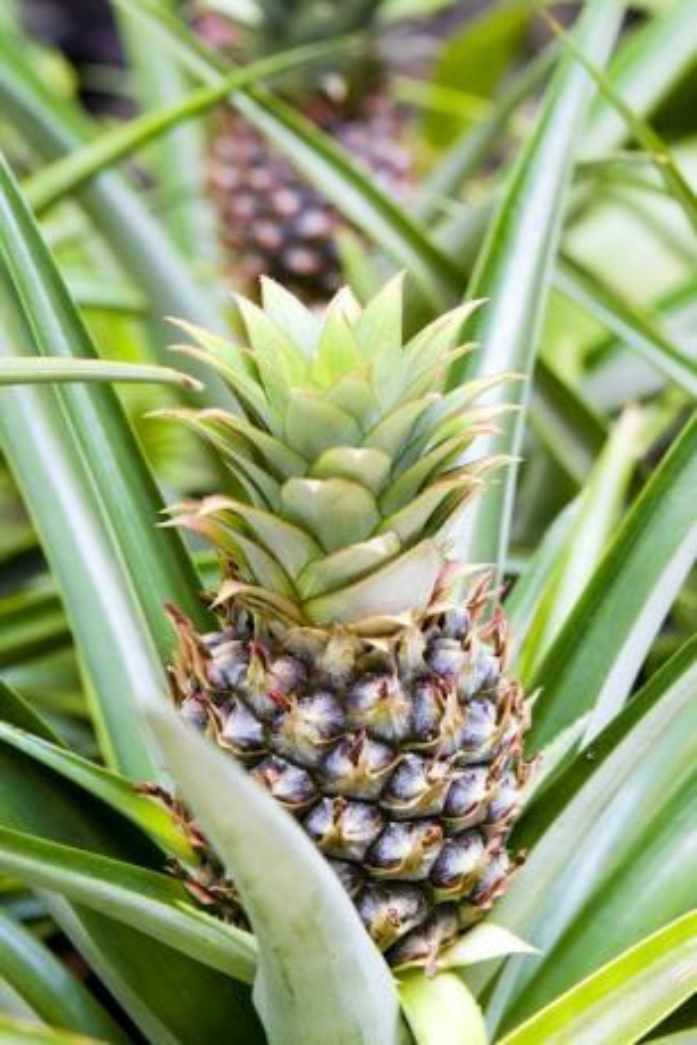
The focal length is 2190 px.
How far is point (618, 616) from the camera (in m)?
0.749
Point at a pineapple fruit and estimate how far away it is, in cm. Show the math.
Pixel: (359, 614)
Edges: (278, 287), (407, 962)
Size in pixels = sqrt((407 - 278)^2 + (962 - 287)^2) = 687 px
Actual size: about 20.9 cm
Distance from the camera = focal length * actual size / size in pixels = 2190 * 20.9 / 687 = 66.6 cm
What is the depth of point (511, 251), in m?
0.828
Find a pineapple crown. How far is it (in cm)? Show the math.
Pixel: (337, 460)
Edges: (328, 623), (350, 291)
Size in pixels = sqrt((350 - 328)^2 + (623 - 291)^2) = 333 px
Actual size: about 10.0 cm
Distance from the camera = focal length * actual size / size in pixels = 2190 * 10.0 / 333 = 65.8 cm
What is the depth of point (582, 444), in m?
0.977
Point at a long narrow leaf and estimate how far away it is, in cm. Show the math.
Pixel: (584, 541)
Edges: (523, 678), (636, 414)
Size in pixels = sqrt((636 - 523)^2 + (678 - 414)^2) = 287 px
Actual size: about 11.1 cm
Distance from the camera = focal length * actual size / size in pixels = 2190 * 11.1 / 287 = 84.7 cm
